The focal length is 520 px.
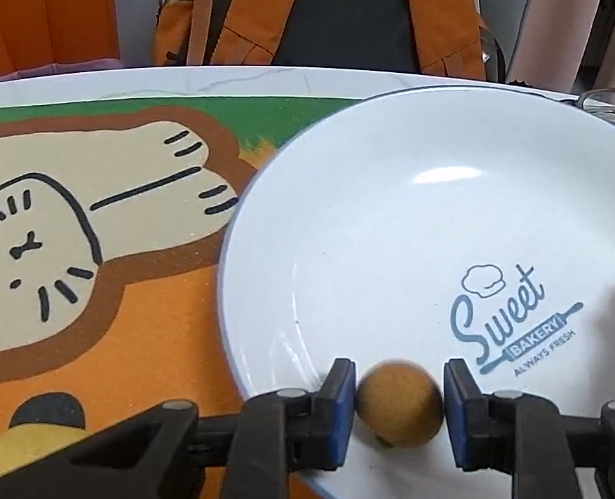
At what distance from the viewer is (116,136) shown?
0.291 meters

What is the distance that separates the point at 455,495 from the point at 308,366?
65 mm

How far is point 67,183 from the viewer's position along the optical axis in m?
0.269

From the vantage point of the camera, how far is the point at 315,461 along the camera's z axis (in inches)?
4.32

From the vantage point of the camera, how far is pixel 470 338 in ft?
0.620

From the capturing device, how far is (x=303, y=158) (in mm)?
211

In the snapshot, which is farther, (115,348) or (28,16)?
(28,16)

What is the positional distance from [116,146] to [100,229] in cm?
6.4

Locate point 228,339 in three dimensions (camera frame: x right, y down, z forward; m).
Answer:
(-0.024, 0.027, 0.156)

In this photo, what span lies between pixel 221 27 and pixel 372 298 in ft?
1.311

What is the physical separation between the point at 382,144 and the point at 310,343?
96mm

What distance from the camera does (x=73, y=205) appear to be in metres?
0.257

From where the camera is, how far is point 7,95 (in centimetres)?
33.8

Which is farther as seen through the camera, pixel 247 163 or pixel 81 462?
pixel 247 163

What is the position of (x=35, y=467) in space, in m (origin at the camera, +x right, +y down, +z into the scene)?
(-0.044, 0.033, 0.069)

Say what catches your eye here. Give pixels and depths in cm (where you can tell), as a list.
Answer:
- white plate (407, 215): 22.1 cm
- yellow fruit (25, 453)
- small brown fruit (400, 403): 14.3 cm
- cat mat (126, 340): 20.6 cm

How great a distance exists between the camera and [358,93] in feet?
0.990

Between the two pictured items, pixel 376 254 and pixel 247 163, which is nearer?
pixel 376 254
